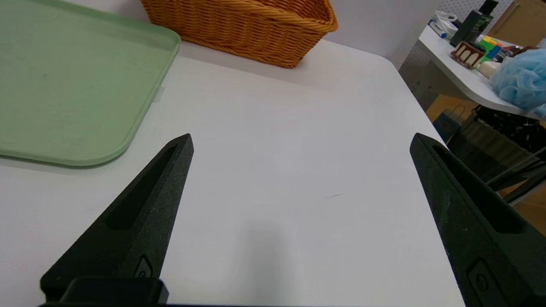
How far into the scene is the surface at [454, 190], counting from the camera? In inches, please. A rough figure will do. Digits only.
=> 3
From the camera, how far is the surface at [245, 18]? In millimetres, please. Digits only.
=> 376
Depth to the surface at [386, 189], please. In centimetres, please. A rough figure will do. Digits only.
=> 31
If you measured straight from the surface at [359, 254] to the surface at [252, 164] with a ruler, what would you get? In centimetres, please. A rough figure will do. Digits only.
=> 13
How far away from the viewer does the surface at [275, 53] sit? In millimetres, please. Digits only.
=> 424
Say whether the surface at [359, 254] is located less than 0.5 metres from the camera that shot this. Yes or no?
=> Yes.
